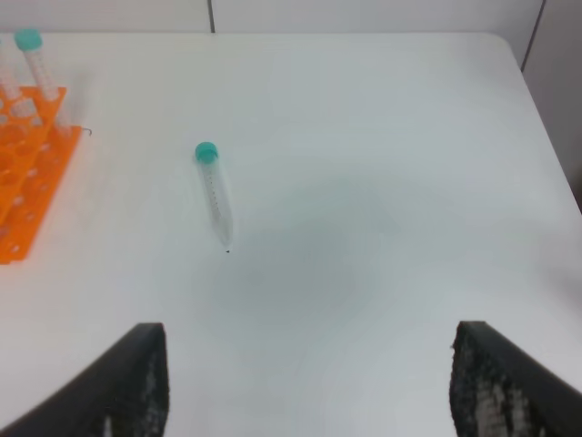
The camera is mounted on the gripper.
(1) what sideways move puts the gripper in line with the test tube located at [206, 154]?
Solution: left 7.4 cm
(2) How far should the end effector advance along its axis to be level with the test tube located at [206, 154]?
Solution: approx. 43.2 cm
